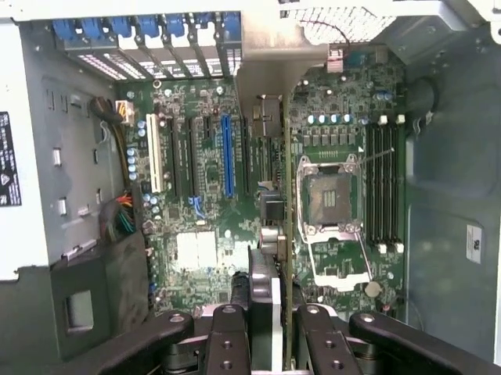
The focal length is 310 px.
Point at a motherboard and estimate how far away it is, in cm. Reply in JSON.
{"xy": [202, 167], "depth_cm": 35.4}
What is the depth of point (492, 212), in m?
0.226
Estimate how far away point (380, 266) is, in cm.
37.2
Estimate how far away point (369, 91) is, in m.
0.350
